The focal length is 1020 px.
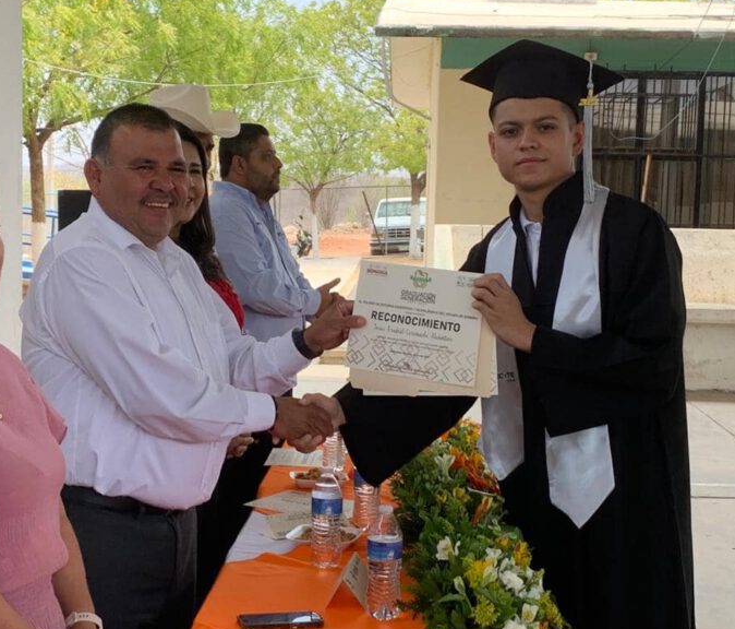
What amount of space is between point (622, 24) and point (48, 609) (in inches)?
441

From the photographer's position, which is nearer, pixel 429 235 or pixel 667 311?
pixel 667 311

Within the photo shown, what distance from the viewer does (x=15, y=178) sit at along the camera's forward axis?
16.6 ft

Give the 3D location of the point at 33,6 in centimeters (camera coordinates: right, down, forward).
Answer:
(-519, -478, 1582)

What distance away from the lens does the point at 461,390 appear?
2844 mm

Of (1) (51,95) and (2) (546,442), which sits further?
(1) (51,95)

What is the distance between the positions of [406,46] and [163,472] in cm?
1324

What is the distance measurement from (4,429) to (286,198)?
48.2 metres

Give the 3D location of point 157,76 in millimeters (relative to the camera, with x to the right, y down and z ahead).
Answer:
(-4326, -4889, 20996)

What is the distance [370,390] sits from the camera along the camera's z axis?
9.90 feet

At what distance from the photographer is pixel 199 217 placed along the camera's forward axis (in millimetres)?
4862

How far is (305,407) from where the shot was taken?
3.34 meters

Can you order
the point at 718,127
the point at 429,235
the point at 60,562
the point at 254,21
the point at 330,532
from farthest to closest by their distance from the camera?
the point at 254,21 > the point at 429,235 > the point at 718,127 > the point at 330,532 > the point at 60,562

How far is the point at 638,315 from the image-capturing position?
2.76 metres

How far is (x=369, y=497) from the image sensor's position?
11.6 ft

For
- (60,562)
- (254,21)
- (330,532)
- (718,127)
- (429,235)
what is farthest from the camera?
(254,21)

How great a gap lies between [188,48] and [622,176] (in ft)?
35.5

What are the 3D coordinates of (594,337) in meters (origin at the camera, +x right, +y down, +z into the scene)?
(0.62, 0.06, 2.79)

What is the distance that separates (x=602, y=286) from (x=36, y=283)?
1582 millimetres

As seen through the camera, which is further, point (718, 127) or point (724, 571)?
point (718, 127)

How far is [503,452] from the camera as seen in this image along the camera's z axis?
3.02 m

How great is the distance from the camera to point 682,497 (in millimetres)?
2824

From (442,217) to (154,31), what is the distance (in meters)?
9.05
